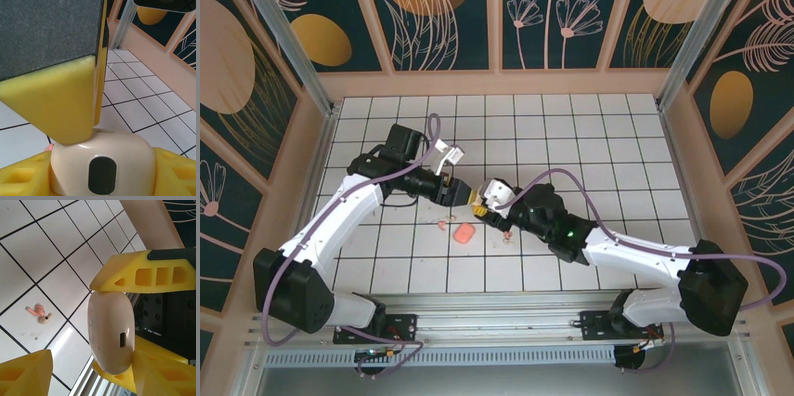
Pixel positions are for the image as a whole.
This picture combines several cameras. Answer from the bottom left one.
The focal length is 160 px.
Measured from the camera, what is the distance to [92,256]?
17.36 inches

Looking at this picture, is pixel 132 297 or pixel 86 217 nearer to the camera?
pixel 86 217

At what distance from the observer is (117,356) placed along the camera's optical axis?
88 millimetres

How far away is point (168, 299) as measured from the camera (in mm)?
148

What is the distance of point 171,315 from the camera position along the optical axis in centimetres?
14.7

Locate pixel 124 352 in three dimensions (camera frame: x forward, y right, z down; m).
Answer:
(0.089, 0.015, 0.030)

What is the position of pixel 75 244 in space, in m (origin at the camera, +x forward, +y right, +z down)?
(0.406, -0.057, -0.135)

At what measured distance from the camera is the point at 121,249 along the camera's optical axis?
548 millimetres

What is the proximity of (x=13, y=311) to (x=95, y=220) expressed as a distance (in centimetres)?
36.0

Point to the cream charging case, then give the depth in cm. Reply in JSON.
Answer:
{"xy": [109, 332], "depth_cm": 8.7}

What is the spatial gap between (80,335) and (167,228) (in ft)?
1.861

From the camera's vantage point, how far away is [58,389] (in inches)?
11.76

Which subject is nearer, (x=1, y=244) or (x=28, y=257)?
(x=1, y=244)

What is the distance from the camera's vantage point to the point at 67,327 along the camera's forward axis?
341mm

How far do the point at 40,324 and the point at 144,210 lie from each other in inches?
23.93

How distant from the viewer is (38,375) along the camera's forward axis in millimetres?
74

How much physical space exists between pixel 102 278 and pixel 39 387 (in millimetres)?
67

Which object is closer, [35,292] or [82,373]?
[35,292]
